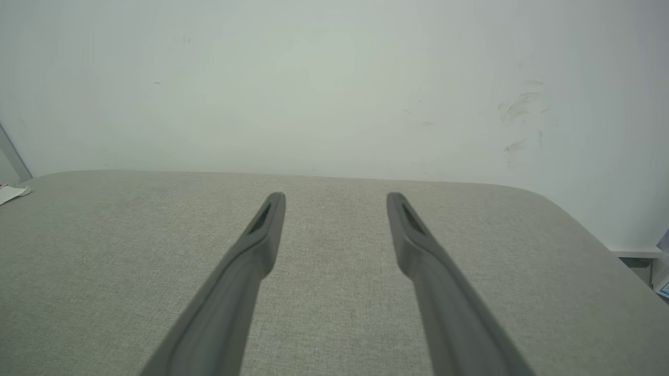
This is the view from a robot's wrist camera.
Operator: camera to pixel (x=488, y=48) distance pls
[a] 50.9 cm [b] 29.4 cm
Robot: a
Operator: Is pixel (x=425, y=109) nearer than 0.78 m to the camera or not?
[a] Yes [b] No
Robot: a
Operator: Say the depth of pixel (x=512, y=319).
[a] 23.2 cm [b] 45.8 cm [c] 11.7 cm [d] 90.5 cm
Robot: a
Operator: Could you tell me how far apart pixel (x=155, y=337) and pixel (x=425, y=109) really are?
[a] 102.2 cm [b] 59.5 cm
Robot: b
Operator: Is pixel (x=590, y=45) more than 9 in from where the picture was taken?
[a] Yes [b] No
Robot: a
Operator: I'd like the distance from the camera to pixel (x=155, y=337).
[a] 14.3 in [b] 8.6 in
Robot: b
